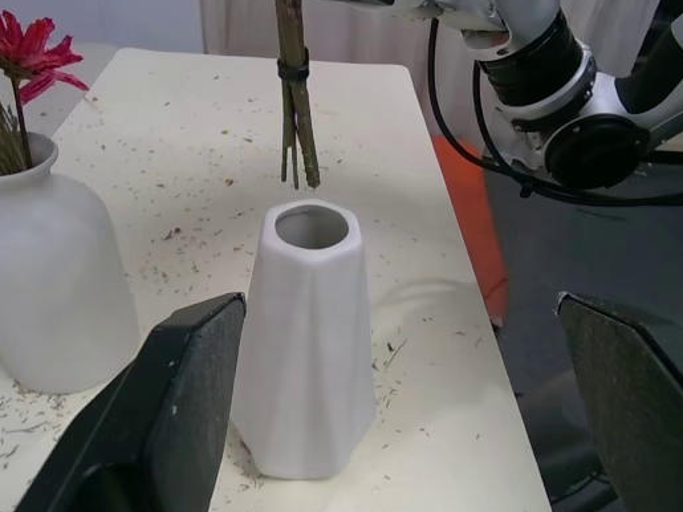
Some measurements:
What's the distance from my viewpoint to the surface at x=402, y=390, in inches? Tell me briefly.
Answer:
The distance from the camera to the surface at x=402, y=390 is 12.5 in.
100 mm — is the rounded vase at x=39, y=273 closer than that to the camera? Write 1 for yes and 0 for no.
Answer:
0
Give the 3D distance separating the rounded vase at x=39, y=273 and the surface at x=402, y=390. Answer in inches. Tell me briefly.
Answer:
The distance from the rounded vase at x=39, y=273 to the surface at x=402, y=390 is 8.2 in.
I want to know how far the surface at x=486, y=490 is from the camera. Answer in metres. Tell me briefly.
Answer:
The camera is separated from the surface at x=486, y=490 by 0.271 m.
